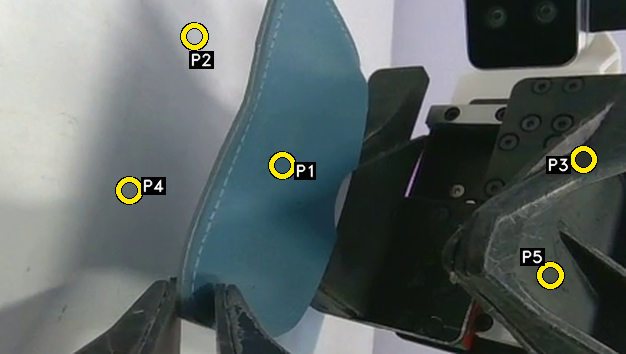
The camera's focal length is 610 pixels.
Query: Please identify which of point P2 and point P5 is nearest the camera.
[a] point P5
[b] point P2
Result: [a]
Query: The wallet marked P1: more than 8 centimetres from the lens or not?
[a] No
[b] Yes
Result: [b]
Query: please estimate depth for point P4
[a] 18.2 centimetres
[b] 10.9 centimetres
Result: [a]
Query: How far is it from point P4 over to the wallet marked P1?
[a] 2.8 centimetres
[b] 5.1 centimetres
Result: [b]
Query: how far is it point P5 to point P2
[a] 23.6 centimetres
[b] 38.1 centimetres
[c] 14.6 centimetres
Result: [c]
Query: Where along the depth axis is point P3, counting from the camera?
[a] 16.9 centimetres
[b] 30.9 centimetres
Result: [a]
